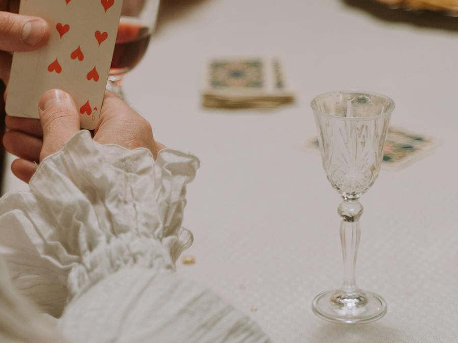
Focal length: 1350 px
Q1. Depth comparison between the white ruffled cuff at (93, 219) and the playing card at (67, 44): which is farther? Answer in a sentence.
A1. Measured from the camera, the farther of the white ruffled cuff at (93, 219) and the playing card at (67, 44) is the playing card.

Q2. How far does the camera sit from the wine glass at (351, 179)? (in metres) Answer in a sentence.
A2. Relative to the camera, the wine glass at (351, 179) sits at a depth of 0.798 metres.

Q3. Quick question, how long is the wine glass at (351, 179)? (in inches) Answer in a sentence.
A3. A ruler laid along the wine glass at (351, 179) would read about 5.4 inches.

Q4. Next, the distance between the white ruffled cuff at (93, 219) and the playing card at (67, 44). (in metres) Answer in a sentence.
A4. The white ruffled cuff at (93, 219) and the playing card at (67, 44) sit about 0.183 metres from each other.

